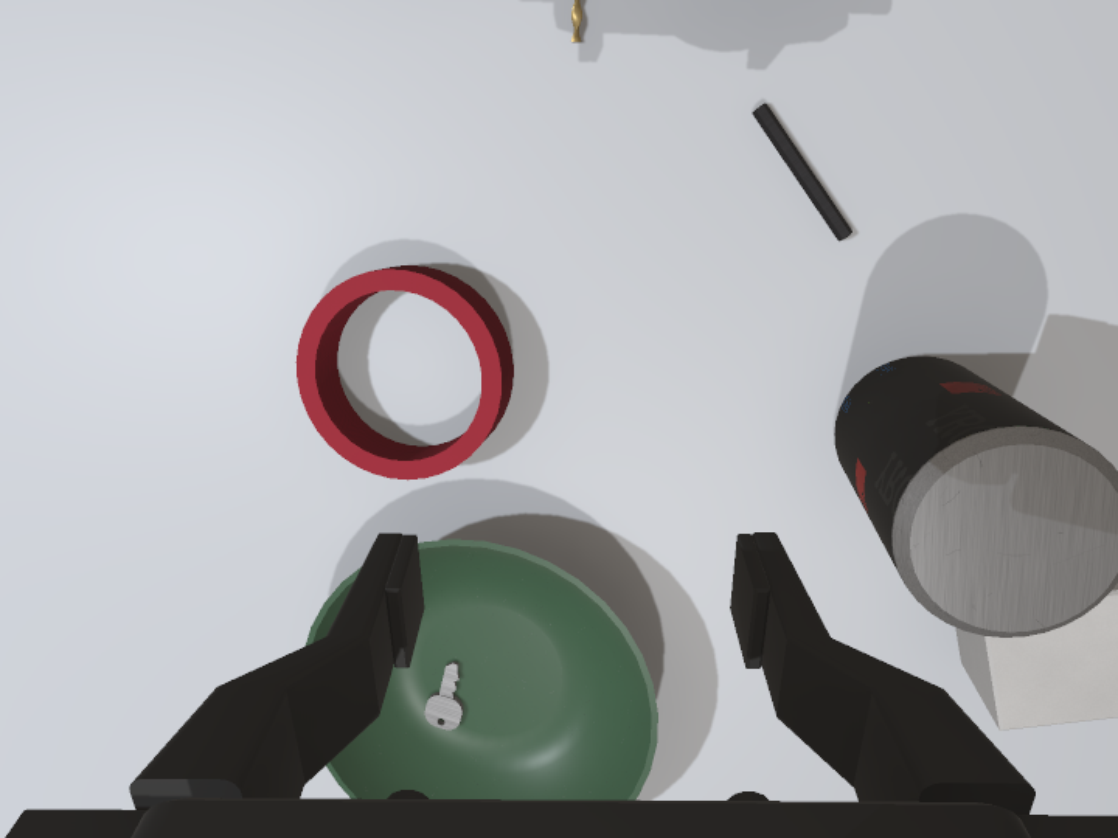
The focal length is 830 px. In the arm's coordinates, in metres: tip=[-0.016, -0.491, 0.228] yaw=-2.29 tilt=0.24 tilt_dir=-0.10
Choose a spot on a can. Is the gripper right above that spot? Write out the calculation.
Can: at (980, 498)
Spot straight below the gripper: (653, 344)
Error right in the picture ~ 0.100 m
Error up in the picture ~ -0.023 m
Picture right, in the arm's axes = (cos(yaw), sin(yaw)) = (cos(-2.29), sin(-2.29)) = (-0.659, -0.752)
Picture up, in the arm's axes = (-sin(yaw), cos(yaw)) = (0.752, -0.659)
Move = error right * picture right + error up * picture up = 0.100 * (-0.659, -0.752) + (-0.023) * (0.752, -0.659) = (-0.083, -0.060) m
Goal = tip + move = (-0.016, -0.491) + (-0.083, -0.060) = (-0.099, -0.551) m
Distance to move = sqrt((-0.083)**2 + (-0.060)**2) = 0.102 m
Lined up (within 0.02 m)? 0.102 >= 0.02, so no
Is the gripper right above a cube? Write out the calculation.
Cube: at (1048, 671)
Spot straight below the gripper: (653, 344)
Error right in the picture ~ 0.155 m
Error up in the picture ~ -0.115 m
Picture right, in the arm's axes = (cos(yaw), sin(yaw)) = (cos(-2.29), sin(-2.29)) = (-0.659, -0.752)
Picture up, in the arm's axes = (-sin(yaw), cos(yaw)) = (0.752, -0.659)
Move = error right * picture right + error up * picture up = 0.155 * (-0.659, -0.752) + (-0.115) * (0.752, -0.659) = (-0.189, -0.041) m
Goal = tip + move = (-0.016, -0.491) + (-0.189, -0.041) = (-0.205, -0.532) m
Distance to move = sqrt((-0.189)**2 + (-0.041)**2) = 0.193 m
Lined up (within 0.02 m)? 0.193 >= 0.02, so no
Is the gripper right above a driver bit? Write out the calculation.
Driver bit: at (802, 171)
Spot straight below the gripper: (653, 344)
Error right in the picture ~ 0.058 m
Error up in the picture ~ 0.072 m
Picture right, in the arm's axes = (cos(yaw), sin(yaw)) = (cos(-2.29), sin(-2.29)) = (-0.659, -0.752)
Picture up, in the arm's axes = (-sin(yaw), cos(yaw)) = (0.752, -0.659)
Move = error right * picture right + error up * picture up = 0.058 * (-0.659, -0.752) + 0.072 * (0.752, -0.659) = (0.016, -0.091) m
Goal = tip + move = (-0.016, -0.491) + (0.016, -0.091) = (0.000, -0.582) m
Distance to move = sqrt(0.016**2 + (-0.091)**2) = 0.092 m
Lined up (within 0.02 m)? 0.092 >= 0.02, so no
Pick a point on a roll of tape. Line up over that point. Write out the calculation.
Roll of tape: at (339, 408)
Spot straight below the gripper: (653, 344)
Error right in the picture ~ -0.143 m
Error up in the picture ~ -0.029 m
Picture right, in the arm's axes = (cos(yaw), sin(yaw)) = (cos(-2.29), sin(-2.29)) = (-0.659, -0.752)
Picture up, in the arm's axes = (-sin(yaw), cos(yaw)) = (0.752, -0.659)
Move = error right * picture right + error up * picture up = -0.143 * (-0.659, -0.752) + (-0.029) * (0.752, -0.659) = (0.072, 0.127) m
Goal = tip + move = (-0.016, -0.491) + (0.072, 0.127) = (0.056, -0.364) m
Distance to move = sqrt(0.072**2 + 0.127**2) = 0.146 m
Lined up already (within 0.02 m)? 0.146 >= 0.02, so no
